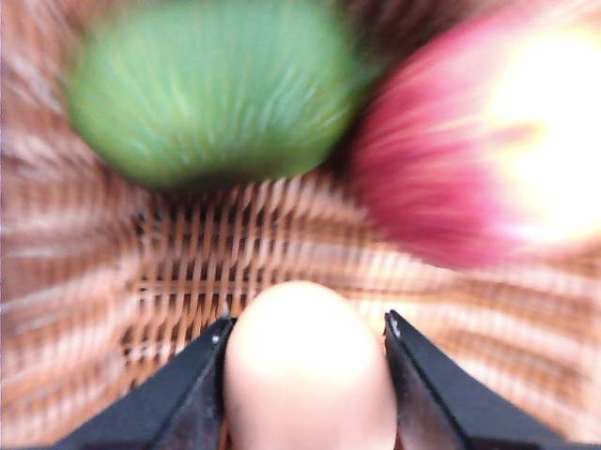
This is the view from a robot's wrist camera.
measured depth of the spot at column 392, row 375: 4 inches.
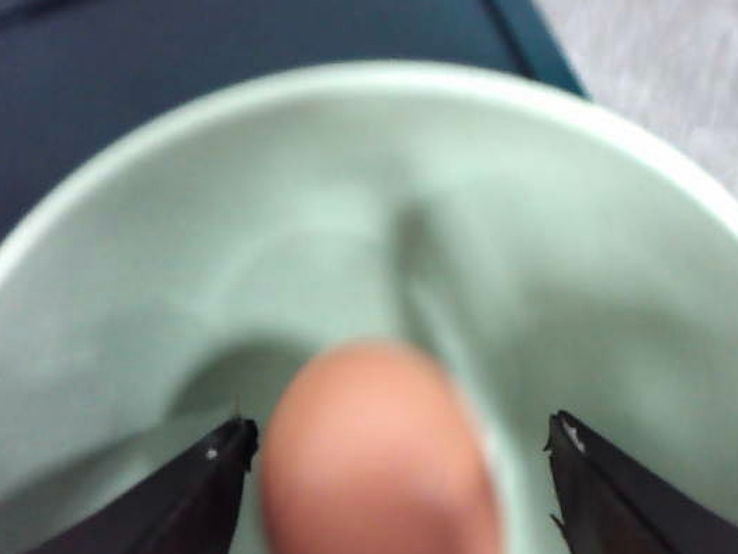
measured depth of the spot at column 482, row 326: 6 inches.
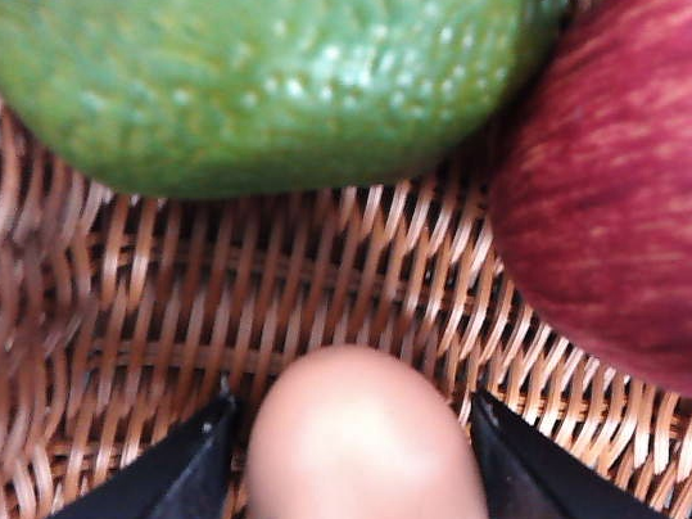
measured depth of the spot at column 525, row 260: 4 inches.
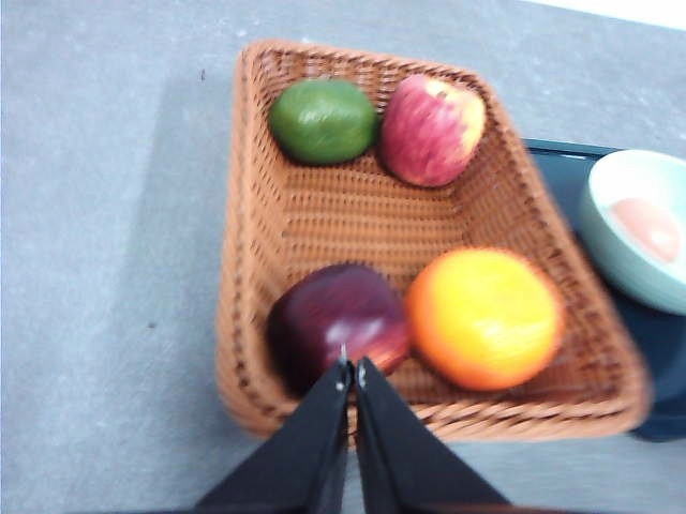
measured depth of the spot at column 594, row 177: 14 inches.
